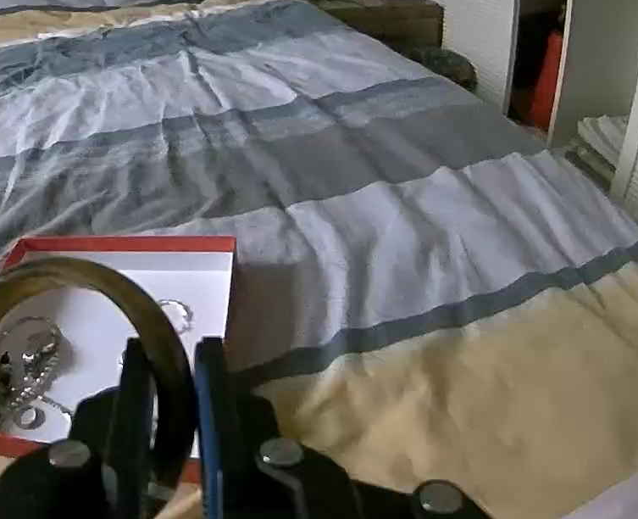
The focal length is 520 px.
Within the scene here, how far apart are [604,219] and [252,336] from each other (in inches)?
16.12

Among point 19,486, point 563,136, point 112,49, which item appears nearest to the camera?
point 19,486

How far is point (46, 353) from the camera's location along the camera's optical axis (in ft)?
1.212

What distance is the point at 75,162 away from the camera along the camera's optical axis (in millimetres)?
600

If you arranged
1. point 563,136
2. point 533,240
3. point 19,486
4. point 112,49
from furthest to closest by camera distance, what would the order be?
point 563,136 > point 112,49 > point 533,240 > point 19,486

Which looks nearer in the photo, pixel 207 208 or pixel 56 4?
pixel 207 208

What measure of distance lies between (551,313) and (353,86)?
50.2 cm

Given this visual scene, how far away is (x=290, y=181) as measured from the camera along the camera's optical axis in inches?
22.34

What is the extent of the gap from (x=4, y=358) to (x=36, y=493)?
36.9cm

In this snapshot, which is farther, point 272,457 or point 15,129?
point 15,129

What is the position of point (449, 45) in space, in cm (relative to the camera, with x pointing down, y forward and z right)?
(-75.5, 176.8, 51.7)

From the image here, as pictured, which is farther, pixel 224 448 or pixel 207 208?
pixel 207 208

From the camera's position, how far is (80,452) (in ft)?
0.237

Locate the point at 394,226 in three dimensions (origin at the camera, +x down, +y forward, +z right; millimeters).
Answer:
(-31, 501, 74)

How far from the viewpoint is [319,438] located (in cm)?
33.4

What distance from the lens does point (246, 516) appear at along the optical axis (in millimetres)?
70

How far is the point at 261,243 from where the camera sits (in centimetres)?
48.0

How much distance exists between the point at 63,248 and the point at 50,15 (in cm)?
114.5

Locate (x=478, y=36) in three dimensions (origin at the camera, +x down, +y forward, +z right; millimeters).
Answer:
(-716, 1590, 576)

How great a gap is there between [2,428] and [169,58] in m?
0.802

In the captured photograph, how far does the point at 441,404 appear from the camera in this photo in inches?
13.88

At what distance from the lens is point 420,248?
47.7 centimetres

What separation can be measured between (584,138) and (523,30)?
379 millimetres
